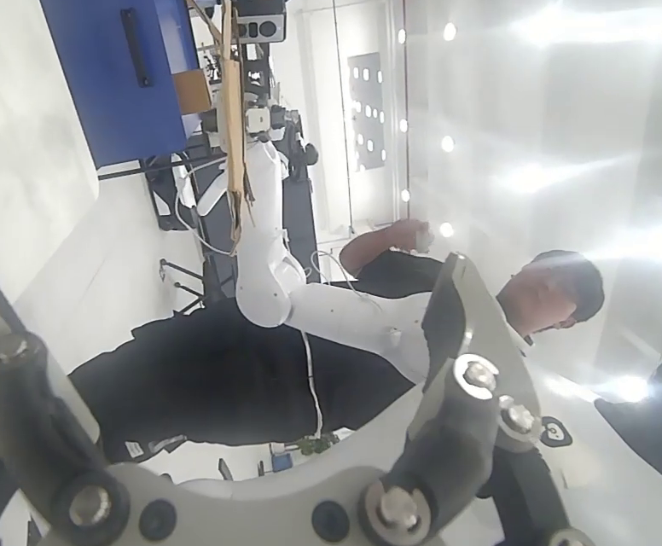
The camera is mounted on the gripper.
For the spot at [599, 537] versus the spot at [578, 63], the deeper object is the spot at [578, 63].
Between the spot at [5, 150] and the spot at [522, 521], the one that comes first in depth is the spot at [522, 521].
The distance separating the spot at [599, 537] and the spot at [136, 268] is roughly 278.1 cm.
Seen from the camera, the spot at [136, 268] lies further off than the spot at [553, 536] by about 258.3 cm.
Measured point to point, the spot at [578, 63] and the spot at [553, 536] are 574.1 cm apart.
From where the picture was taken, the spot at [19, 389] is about 6.7 cm away.
